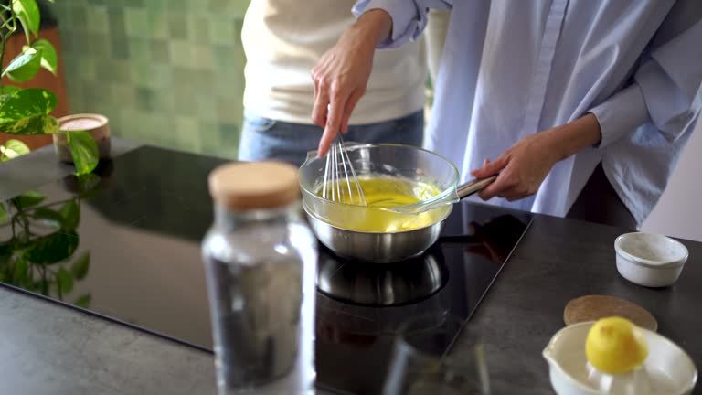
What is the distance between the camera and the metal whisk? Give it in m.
roughly 1.32 m
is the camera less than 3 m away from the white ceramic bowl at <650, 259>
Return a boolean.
true
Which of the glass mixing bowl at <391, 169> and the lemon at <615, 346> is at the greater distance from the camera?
the glass mixing bowl
